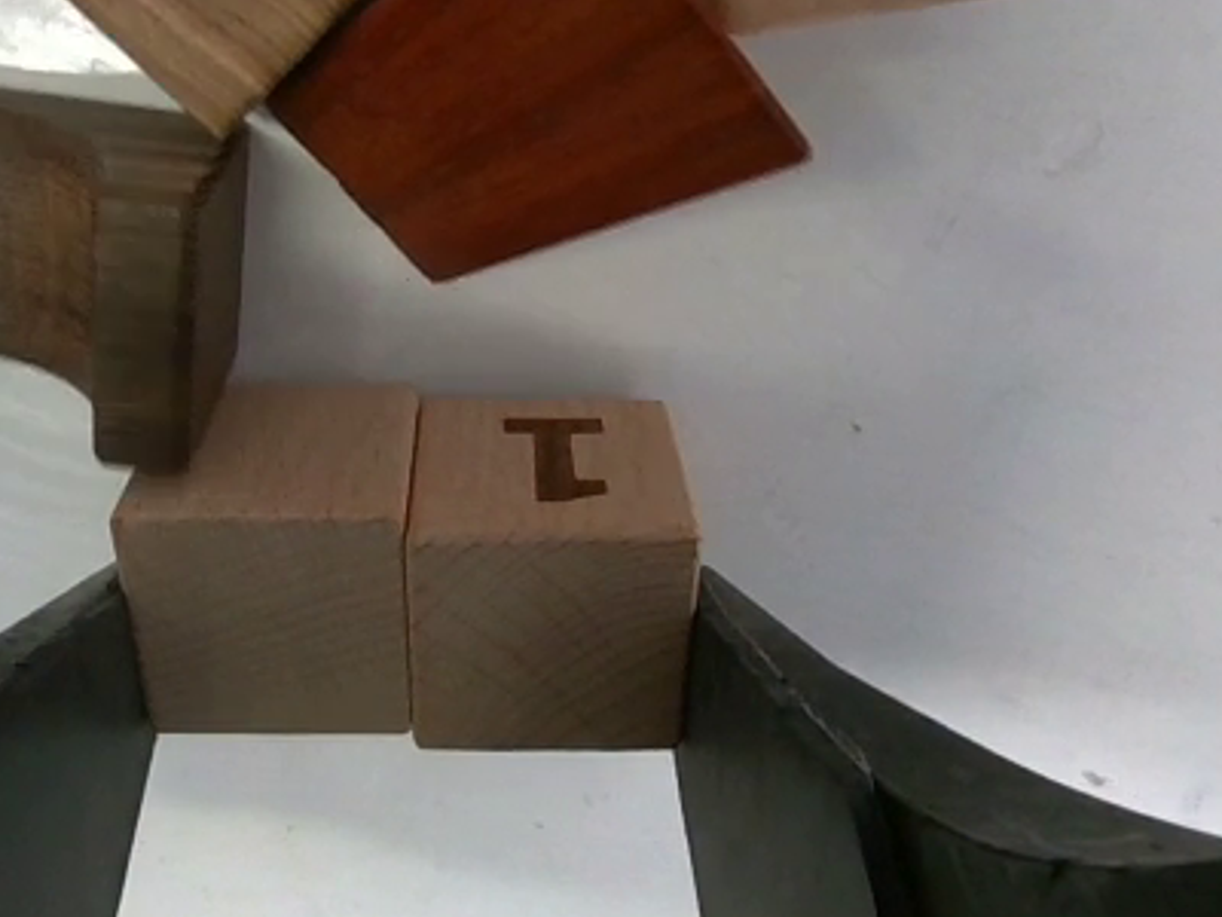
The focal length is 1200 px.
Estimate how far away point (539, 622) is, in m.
0.128
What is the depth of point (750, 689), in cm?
10.6
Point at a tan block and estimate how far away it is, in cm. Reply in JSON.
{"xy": [551, 533], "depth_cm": 12.3}
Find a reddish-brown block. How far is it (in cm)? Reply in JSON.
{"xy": [539, 90], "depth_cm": 10.5}
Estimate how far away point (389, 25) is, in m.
0.110
